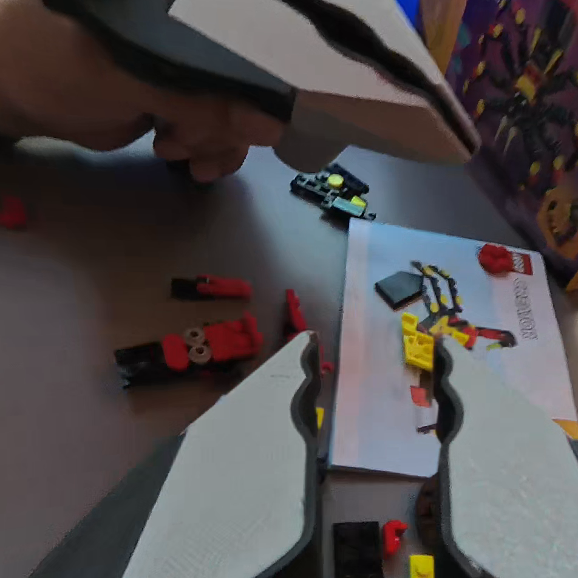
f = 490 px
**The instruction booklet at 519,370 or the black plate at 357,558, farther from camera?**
the instruction booklet

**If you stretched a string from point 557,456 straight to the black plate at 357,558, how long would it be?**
~9.3 centimeters

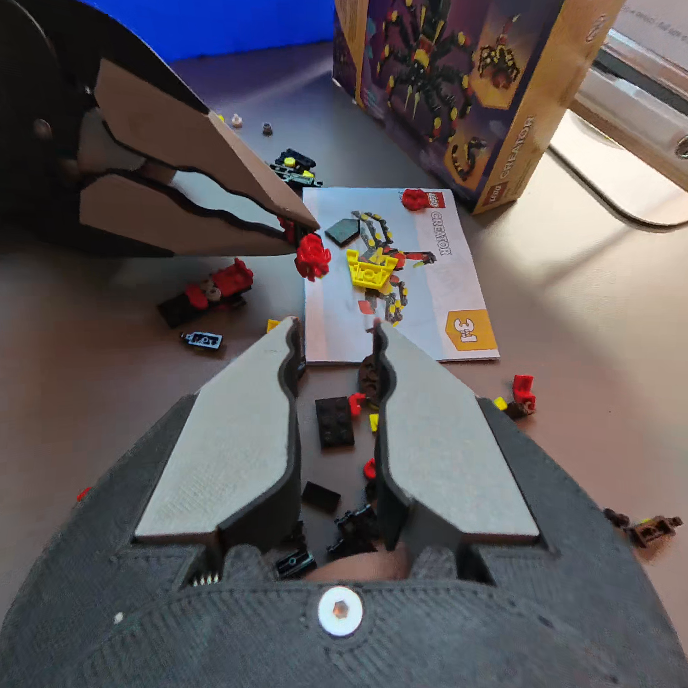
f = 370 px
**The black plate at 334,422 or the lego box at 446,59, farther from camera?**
the lego box

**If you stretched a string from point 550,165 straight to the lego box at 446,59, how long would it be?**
~12.3 centimeters

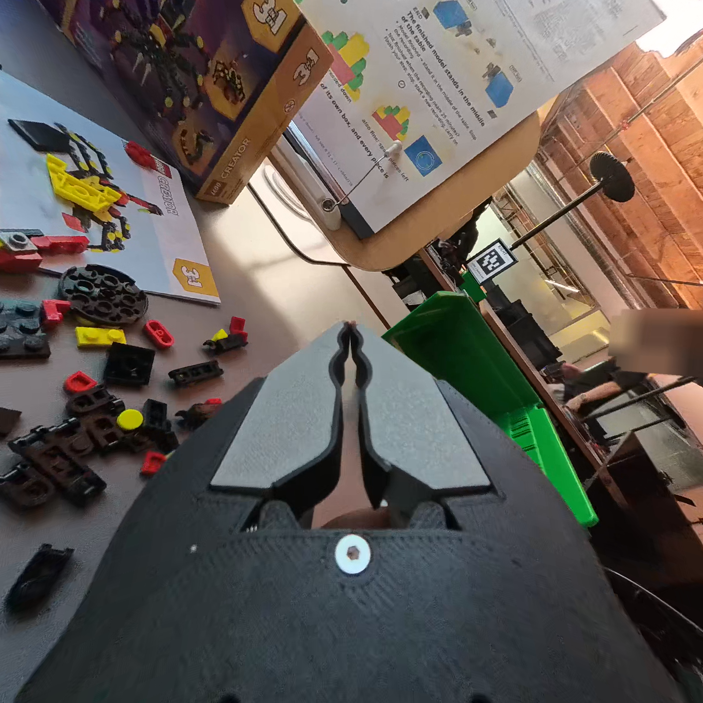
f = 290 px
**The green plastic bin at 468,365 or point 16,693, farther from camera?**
the green plastic bin at 468,365

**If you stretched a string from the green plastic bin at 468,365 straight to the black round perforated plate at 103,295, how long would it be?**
~47.9 centimeters

